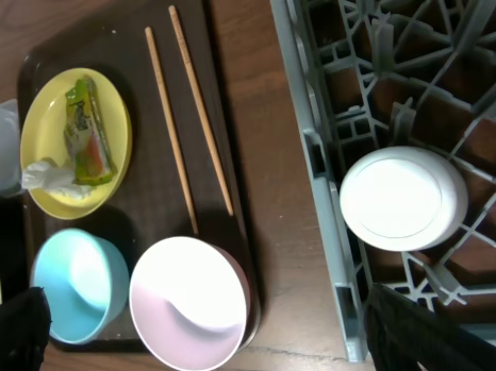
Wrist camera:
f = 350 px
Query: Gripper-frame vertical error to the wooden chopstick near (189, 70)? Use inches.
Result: up by 1.4 inches
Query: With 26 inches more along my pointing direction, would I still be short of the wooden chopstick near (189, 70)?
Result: no
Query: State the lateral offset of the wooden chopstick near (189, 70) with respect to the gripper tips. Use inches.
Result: left by 0.5 inches
